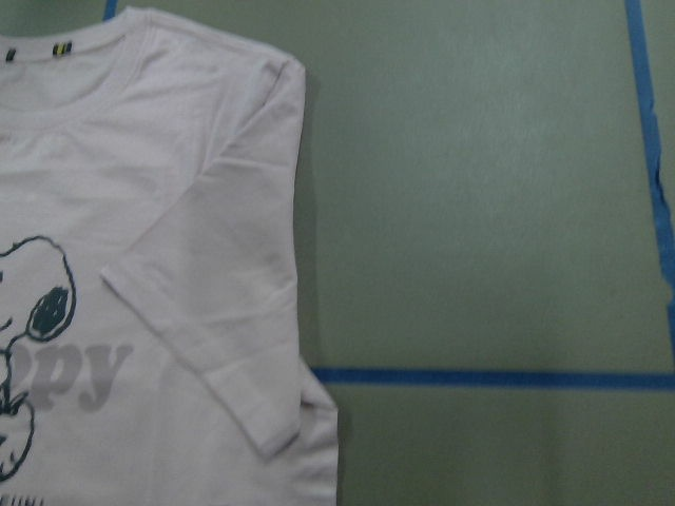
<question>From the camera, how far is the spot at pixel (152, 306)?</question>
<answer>13.2 inches.</answer>
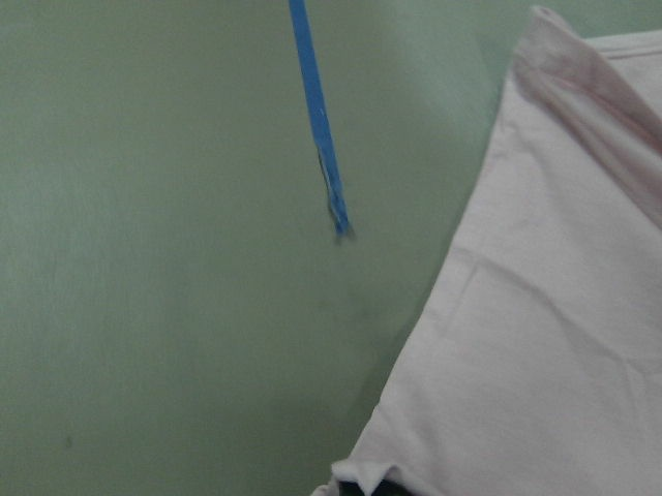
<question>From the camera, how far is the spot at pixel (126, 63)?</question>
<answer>12.5 inches.</answer>
